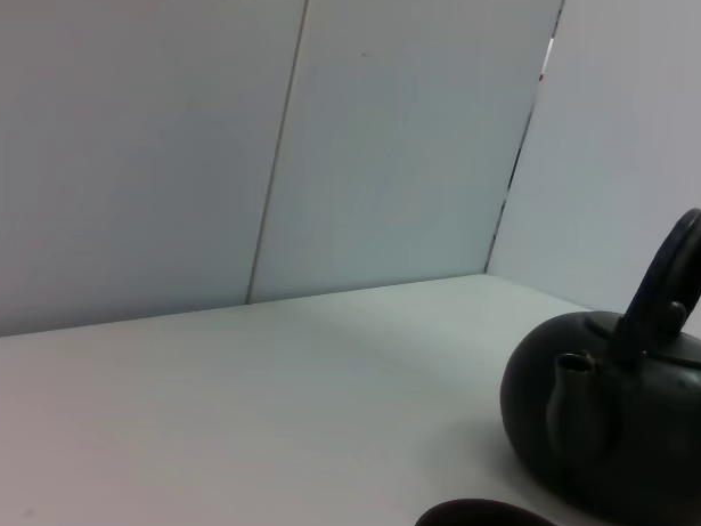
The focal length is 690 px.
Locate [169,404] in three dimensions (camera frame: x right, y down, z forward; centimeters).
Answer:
(-9.5, 7.4, 36.3)

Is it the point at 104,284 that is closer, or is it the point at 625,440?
the point at 625,440

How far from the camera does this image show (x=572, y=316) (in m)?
0.379

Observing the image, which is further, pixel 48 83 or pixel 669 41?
pixel 669 41

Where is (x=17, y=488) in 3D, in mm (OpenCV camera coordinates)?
(-130, 88, 271)

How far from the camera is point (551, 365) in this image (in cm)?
35.1

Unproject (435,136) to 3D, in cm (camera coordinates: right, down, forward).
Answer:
(8.3, -12.3, 67.5)

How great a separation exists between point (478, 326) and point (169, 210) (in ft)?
0.993

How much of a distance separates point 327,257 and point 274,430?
26.6cm

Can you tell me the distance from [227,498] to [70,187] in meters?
0.213

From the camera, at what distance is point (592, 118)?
77.1 centimetres

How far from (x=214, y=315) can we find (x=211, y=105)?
15.0 cm

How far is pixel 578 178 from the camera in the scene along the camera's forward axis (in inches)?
30.90

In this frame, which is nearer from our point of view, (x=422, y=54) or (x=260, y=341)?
(x=260, y=341)

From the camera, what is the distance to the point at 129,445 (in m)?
0.318

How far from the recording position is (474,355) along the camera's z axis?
548 millimetres

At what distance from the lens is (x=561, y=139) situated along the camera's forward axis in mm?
792

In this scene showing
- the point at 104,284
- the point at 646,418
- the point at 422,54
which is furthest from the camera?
the point at 422,54

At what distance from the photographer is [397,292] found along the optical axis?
26.81 inches

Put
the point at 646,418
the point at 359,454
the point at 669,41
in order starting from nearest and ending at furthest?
the point at 646,418 < the point at 359,454 < the point at 669,41

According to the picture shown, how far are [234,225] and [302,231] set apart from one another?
7.6 centimetres

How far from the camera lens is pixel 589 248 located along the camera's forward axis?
0.785 m

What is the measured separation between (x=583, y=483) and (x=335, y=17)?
14.31 inches
